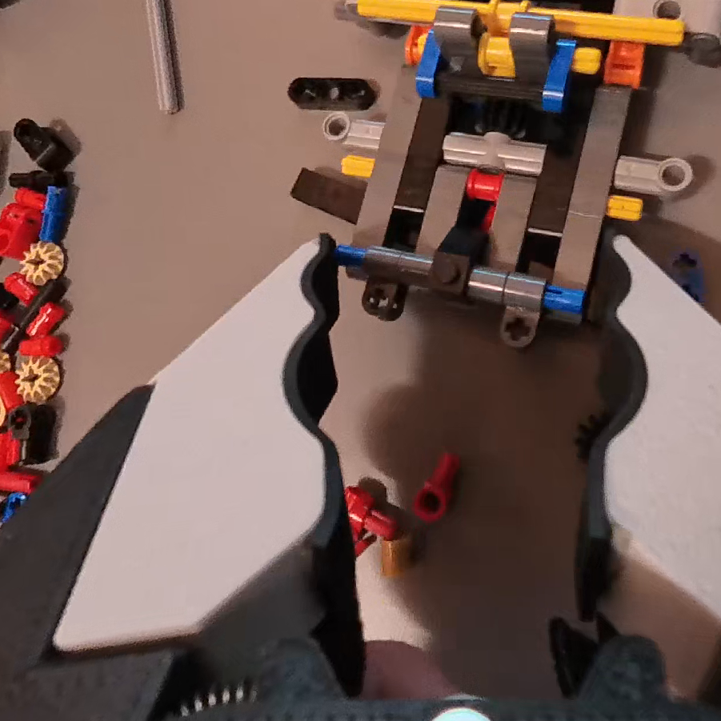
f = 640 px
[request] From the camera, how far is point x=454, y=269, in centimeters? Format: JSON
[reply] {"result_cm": 12.8}
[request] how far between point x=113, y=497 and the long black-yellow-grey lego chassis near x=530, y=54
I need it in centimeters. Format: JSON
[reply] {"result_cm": 10.7}
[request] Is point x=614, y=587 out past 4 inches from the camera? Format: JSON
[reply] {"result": false}
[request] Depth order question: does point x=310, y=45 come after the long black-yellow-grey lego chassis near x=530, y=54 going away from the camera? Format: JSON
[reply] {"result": true}
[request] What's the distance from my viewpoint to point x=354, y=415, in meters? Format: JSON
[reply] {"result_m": 0.165}
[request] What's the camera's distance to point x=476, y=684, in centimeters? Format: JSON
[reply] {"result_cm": 14.9}
